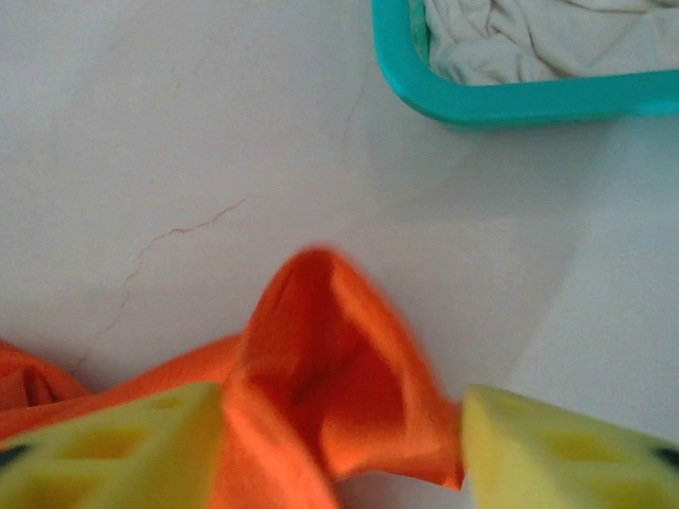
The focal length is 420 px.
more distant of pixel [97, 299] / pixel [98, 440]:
Pixel [97, 299]
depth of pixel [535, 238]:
9.3 inches
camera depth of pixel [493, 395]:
3.3 inches
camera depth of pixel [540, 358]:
9.0 inches
